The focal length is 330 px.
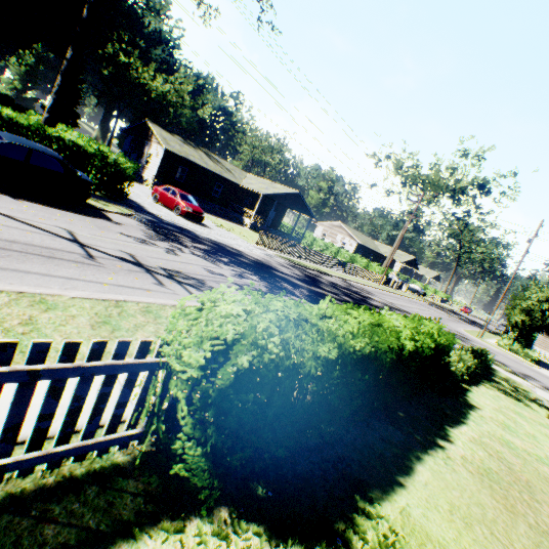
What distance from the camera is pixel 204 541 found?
288 centimetres

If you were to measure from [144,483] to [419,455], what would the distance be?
462cm

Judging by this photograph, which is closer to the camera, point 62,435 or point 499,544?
point 62,435

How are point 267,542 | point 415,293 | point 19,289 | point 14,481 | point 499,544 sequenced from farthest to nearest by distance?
1. point 415,293
2. point 19,289
3. point 499,544
4. point 267,542
5. point 14,481

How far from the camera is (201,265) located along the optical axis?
12.2 metres

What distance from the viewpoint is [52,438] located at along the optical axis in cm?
316

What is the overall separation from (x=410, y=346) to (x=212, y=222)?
2456 centimetres

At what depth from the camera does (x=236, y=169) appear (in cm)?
4479

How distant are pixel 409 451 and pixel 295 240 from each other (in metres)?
40.5

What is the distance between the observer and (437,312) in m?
38.9

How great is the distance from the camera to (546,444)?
8958 mm

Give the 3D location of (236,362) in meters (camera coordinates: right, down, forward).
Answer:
(-0.32, 0.74, 2.83)

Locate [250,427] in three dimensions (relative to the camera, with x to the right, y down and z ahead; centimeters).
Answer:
(-23, 154, 335)

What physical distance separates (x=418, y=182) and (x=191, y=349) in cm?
5637

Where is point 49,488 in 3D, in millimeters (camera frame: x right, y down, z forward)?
(-1831, 1747, 2841)

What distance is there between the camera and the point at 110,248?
31.8 feet

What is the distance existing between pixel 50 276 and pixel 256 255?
14.5 m

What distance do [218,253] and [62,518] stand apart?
1360 cm

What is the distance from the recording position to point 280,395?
333cm

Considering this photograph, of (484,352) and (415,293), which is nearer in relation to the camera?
(484,352)

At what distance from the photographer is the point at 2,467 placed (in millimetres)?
2592

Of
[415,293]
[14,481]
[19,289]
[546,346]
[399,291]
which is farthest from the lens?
[415,293]

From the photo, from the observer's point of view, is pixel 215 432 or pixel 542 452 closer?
pixel 215 432
